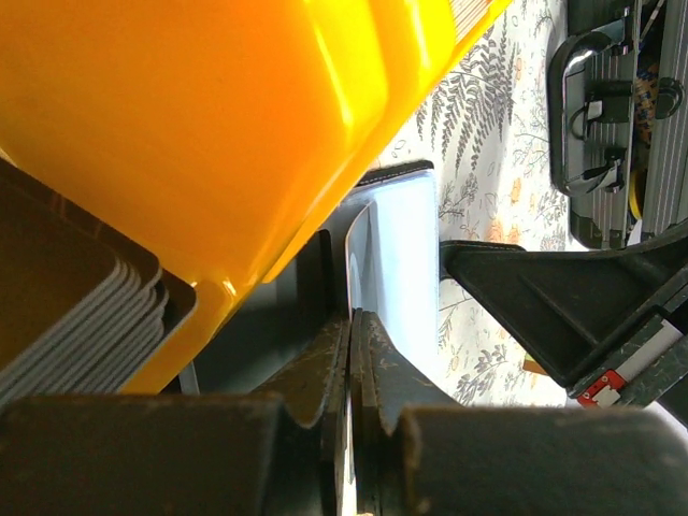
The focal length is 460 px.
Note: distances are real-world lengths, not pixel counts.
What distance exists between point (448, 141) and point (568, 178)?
20.9cm

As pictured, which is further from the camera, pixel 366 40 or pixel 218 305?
pixel 218 305

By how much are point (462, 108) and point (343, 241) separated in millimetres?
121

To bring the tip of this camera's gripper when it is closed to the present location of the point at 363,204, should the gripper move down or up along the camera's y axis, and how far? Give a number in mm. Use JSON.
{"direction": "up", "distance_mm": 40}

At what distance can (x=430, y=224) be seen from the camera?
8.23 inches

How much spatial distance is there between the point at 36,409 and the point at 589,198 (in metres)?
0.495

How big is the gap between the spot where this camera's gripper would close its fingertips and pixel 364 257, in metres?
0.031

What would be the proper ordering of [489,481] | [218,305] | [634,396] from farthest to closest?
[634,396]
[218,305]
[489,481]

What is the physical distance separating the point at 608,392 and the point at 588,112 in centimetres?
26.8

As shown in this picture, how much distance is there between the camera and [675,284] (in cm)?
18.3

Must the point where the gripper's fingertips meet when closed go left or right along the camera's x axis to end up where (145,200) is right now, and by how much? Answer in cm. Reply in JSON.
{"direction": "left", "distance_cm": 2.9}

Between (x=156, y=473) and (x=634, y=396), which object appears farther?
(x=634, y=396)

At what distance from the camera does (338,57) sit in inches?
1.53

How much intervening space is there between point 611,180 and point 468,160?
23.2 centimetres

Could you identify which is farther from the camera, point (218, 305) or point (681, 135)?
point (681, 135)

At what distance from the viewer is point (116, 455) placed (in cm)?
3.1

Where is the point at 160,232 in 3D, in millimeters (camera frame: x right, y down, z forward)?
(-25, -3, 65)

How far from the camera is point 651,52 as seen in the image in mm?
353

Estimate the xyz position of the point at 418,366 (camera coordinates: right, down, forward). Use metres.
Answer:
(0.036, 0.052, 0.219)

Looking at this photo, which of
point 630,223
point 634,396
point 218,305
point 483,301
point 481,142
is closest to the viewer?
point 218,305

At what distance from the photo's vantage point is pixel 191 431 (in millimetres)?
32

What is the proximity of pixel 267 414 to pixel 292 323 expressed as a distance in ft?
0.396

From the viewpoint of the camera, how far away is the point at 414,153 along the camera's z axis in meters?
0.205

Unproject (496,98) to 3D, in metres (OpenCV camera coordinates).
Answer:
(0.091, -0.095, 0.273)

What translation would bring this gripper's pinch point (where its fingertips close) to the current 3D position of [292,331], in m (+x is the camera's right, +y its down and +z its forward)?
(-0.019, 0.004, 0.004)

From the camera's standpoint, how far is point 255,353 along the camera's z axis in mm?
141

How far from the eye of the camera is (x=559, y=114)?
1.166 feet
